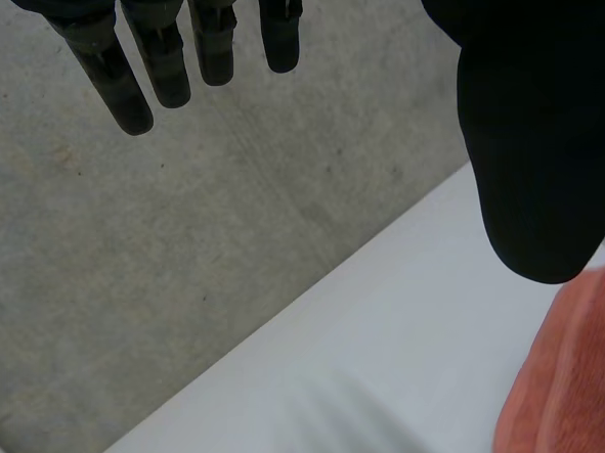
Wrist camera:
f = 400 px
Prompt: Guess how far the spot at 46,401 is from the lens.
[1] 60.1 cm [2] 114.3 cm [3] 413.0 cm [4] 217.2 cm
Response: 1

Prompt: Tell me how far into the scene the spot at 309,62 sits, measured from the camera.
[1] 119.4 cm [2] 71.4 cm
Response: 2

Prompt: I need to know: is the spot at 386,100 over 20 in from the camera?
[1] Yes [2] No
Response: 1

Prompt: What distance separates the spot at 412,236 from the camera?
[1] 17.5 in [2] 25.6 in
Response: 2

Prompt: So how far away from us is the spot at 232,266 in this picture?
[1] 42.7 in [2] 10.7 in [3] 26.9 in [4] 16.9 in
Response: 3

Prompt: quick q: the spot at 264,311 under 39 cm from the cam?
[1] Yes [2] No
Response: 2

